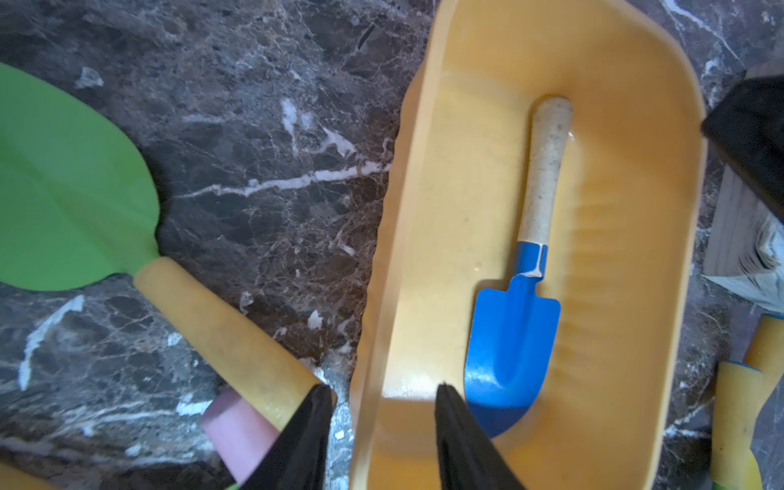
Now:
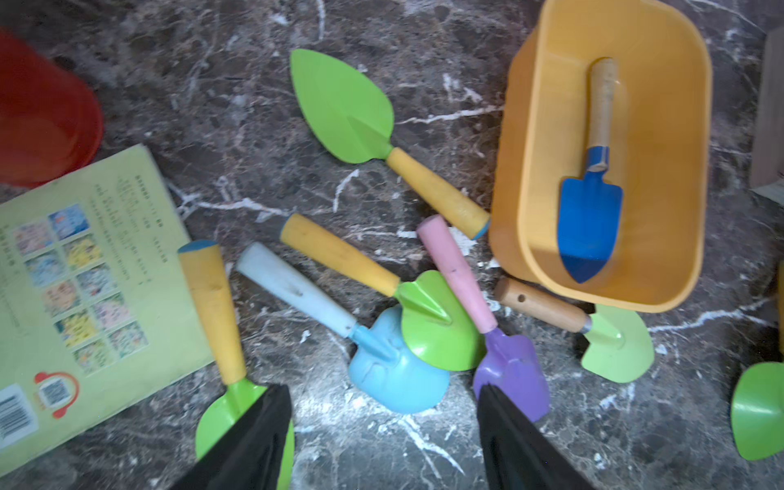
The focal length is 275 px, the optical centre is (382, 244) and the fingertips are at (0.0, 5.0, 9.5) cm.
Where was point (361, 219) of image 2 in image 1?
[91, 395]
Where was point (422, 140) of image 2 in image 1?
[234, 229]
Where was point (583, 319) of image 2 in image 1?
out of view
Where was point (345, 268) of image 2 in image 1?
out of view
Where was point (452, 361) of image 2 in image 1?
out of view
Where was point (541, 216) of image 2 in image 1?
[442, 343]
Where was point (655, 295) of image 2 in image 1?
out of view
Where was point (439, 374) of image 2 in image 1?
out of view
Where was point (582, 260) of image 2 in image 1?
[497, 409]
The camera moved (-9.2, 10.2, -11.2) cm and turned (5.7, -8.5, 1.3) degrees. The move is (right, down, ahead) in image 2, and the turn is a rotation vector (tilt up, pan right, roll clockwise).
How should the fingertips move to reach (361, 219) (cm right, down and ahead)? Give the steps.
Match in image 1: (91, 395)
Lens distortion: small
Corrected for the turn = (91, 395) rotated by (-5.7, 8.5, -1.3) degrees = (156, 415)
Shift in x = 156 - 361 = -205 px
Pixels from centre = 156 - 382 = -226 px
Depth = (focal length * move right - pixels from centre * move ahead) / shift = (275 * (-9.2) - (-226) * (-11.2)) / (-205) = (-2530 - 2531.2) / (-205) = -5061.2 / (-205) = 24.7 cm
Right of the camera = (x - centre x) * depth / focal length = (361 - 382) * 24.7 / 275 = -1.9 cm
Down from the camera = (y - centre y) * depth / focal length = (219 - 244) * 24.7 / 275 = -2.2 cm
From the fingertips = (right, down, depth) - fingertips = (-1.9, -2.2, 24.7) - (0.0, 5.0, 9.5) = (-1.9, -7.2, 15.2) cm
Would closing now pinch that exact spot? no
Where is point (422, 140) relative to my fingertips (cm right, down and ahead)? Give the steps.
Match in image 1: (234, 229)
Lens distortion: small
Corrected for the turn = (234, 229) rotated by (-5.7, 8.5, -1.3) degrees = (283, 259)
Shift in x = 283 - 422 = -139 px
Pixels from centre = 283 - 382 = -99 px
Depth = (focal length * move right - pixels from centre * move ahead) / shift = (275 * (-9.2) - (-99) * (-11.2)) / (-139) = (-2530 - 1108.8) / (-139) = -3638.8 / (-139) = 26.2 cm
Right of the camera: about 3.8 cm
Down from the camera: about -9.3 cm
From the fingertips = (right, down, depth) - fingertips = (3.8, -9.3, 26.2) - (0.0, 5.0, 9.5) = (3.8, -14.3, 16.7) cm
Would closing now pinch that exact spot? no
